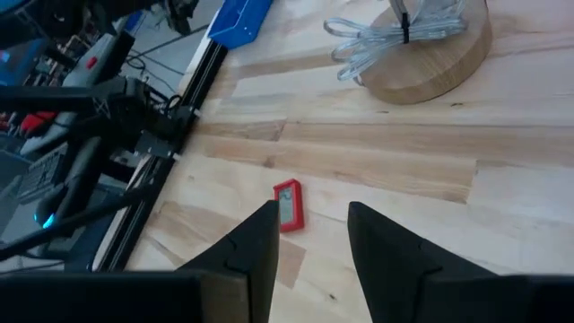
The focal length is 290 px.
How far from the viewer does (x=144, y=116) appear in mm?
574

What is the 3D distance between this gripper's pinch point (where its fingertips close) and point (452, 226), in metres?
0.20

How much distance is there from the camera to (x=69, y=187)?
827mm

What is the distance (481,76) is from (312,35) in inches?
11.74

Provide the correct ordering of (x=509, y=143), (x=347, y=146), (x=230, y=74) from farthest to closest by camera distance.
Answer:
1. (x=230, y=74)
2. (x=347, y=146)
3. (x=509, y=143)

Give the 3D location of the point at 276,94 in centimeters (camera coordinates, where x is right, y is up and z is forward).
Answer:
(-1.8, 11.9, 50.4)

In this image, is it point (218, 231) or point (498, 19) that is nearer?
point (498, 19)

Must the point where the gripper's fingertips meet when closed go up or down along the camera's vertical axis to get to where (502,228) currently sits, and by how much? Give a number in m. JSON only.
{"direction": "down", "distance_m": 0.034}

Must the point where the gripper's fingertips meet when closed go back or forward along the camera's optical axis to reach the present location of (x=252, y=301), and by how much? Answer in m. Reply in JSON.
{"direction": "back", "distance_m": 0.045}

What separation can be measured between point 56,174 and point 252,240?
1077 millimetres

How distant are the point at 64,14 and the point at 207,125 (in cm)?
28.3

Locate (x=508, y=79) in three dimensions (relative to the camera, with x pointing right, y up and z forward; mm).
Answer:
(213, 81, 277)

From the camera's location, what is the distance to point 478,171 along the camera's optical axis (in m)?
0.26

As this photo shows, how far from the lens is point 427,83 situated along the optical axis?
0.30 meters

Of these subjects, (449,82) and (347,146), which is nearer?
(449,82)

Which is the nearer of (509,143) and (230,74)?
(509,143)

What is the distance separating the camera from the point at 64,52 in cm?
126.9

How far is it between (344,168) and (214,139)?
0.31 metres

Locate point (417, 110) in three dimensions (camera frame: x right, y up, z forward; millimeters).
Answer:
(146, 58, 323)

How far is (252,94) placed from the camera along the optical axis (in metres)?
0.55

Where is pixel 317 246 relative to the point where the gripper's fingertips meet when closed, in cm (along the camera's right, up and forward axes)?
(2.5, -7.6, 22.2)

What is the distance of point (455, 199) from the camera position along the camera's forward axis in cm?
26.3

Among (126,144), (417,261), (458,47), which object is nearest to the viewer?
(417,261)

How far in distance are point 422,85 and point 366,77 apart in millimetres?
67

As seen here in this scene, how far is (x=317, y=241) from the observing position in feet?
1.10

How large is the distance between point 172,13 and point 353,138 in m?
0.40

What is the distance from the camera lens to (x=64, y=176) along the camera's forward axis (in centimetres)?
88.9
